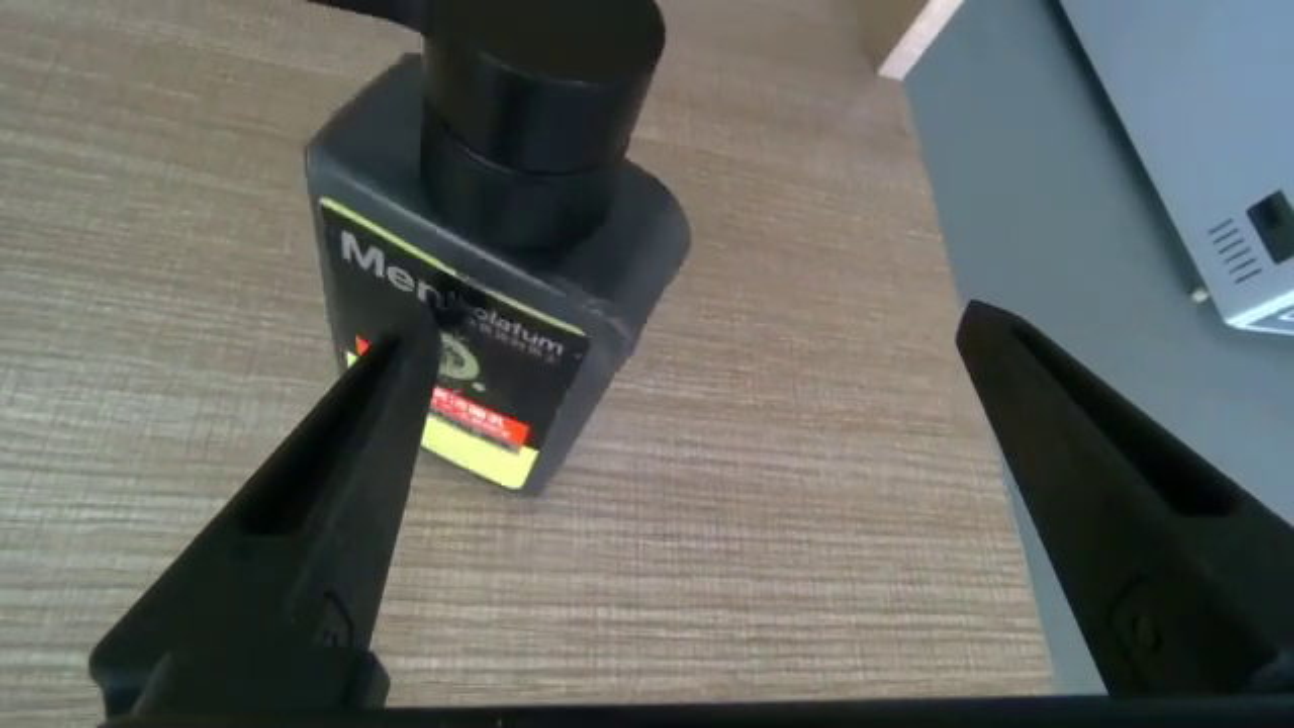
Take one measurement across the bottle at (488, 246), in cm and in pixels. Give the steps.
Real span ≈ 6.5 cm
Endpoints: (320, 246), (688, 246)
Span in pixels = 688 - 320 = 368 px
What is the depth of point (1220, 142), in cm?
147.7
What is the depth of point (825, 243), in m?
0.265
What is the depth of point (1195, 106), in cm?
152.4
